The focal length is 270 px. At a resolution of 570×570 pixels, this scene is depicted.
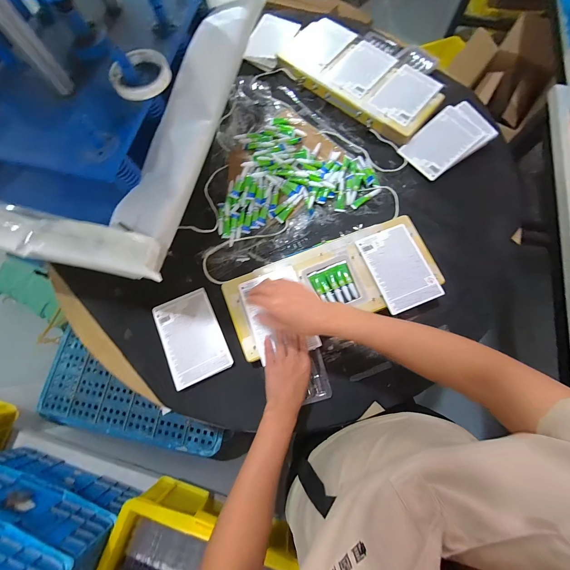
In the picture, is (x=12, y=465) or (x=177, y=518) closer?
(x=177, y=518)

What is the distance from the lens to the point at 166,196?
1.523 feet

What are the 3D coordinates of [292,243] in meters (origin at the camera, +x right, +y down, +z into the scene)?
(0.016, -0.095, 0.615)

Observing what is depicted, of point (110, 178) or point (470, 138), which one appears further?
point (470, 138)

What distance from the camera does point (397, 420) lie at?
0.455 m

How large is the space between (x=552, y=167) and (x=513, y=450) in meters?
0.790

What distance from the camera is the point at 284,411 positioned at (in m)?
0.425

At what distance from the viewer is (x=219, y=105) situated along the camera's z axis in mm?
539

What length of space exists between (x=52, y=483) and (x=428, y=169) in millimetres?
1101

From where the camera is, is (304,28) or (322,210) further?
(304,28)

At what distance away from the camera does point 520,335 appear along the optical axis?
1.119 metres

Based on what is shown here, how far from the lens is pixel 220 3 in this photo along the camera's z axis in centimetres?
55.7

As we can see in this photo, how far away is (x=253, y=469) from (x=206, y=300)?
325mm

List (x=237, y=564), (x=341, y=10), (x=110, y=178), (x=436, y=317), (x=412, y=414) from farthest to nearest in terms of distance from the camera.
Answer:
(x=341, y=10) > (x=436, y=317) > (x=412, y=414) > (x=110, y=178) > (x=237, y=564)

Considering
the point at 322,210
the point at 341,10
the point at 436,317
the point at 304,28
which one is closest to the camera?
the point at 436,317

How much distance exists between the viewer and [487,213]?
78.5 cm

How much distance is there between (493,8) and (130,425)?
288.7 centimetres

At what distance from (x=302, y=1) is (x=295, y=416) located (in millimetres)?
2482

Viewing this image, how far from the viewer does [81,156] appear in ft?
1.351

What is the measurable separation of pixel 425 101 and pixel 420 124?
6.0 centimetres

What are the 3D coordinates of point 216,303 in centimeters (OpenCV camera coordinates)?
(-14.5, 3.9, 57.4)

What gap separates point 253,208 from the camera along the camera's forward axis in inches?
24.49

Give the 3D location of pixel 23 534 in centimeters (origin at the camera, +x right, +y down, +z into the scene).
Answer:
(-42.8, 40.9, 44.1)
